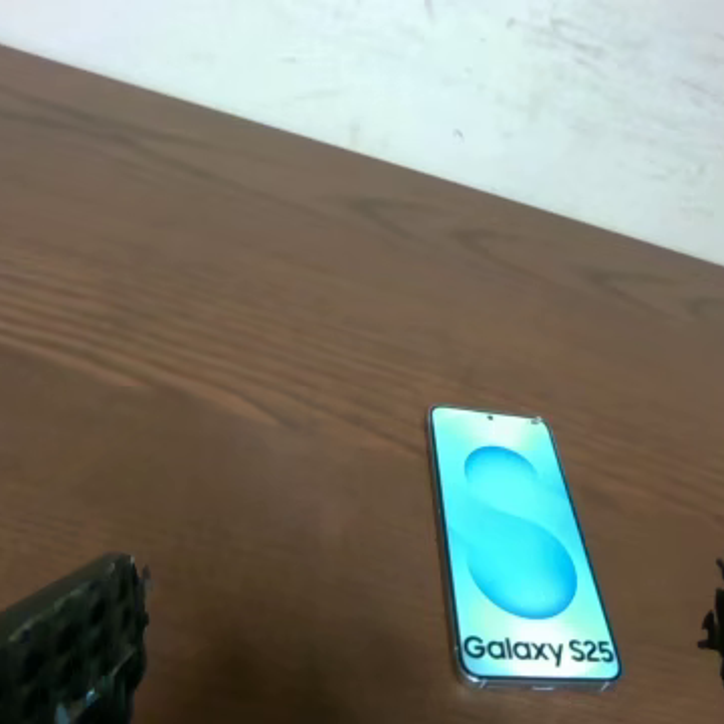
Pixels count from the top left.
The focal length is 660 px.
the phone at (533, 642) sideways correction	4.2 cm to the right
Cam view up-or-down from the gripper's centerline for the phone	Down
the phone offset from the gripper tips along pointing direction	11.2 cm
